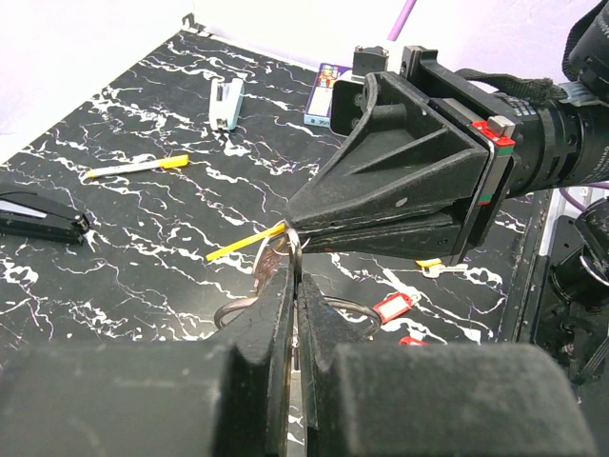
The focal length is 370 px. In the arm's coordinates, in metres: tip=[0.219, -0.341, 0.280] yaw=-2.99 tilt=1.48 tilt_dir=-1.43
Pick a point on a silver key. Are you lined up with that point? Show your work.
Silver key: pixel (432, 271)
Spot straight below the gripper: (293, 278)
Gap right in the picture ~ 0.169 m
Gap up in the picture ~ 0.145 m
Picture right, in the arm's axes = (cos(yaw), sin(yaw)) = (cos(-2.99), sin(-2.99)) = (-0.989, -0.151)
Picture up, in the arm's axes = (-sin(yaw), cos(yaw)) = (0.151, -0.989)
Move = gap right * picture right + gap up * picture up = 0.169 * (-0.989, -0.151) + 0.145 * (0.151, -0.989) = (-0.145, -0.169) m
Goal = tip + move = (0.219, -0.341) + (-0.145, -0.169) = (0.074, -0.510) m
Length of the move = sqrt((-0.145)**2 + (-0.169)**2) = 0.223 m
Lined up (within 0.02 m)? 0.223 >= 0.02, so no
